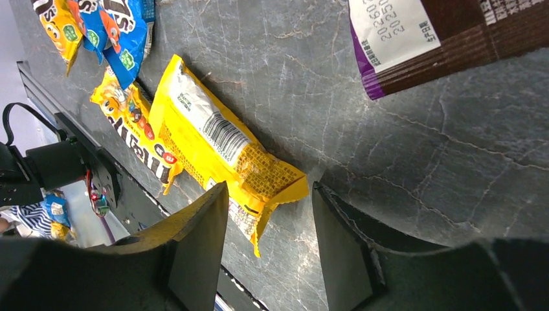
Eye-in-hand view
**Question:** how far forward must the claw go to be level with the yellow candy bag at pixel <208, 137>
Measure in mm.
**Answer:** approximately 31 mm

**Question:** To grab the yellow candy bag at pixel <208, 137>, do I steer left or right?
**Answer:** left

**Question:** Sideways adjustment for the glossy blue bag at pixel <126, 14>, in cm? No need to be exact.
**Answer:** left: 10 cm

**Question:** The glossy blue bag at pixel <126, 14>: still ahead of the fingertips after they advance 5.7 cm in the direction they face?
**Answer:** yes

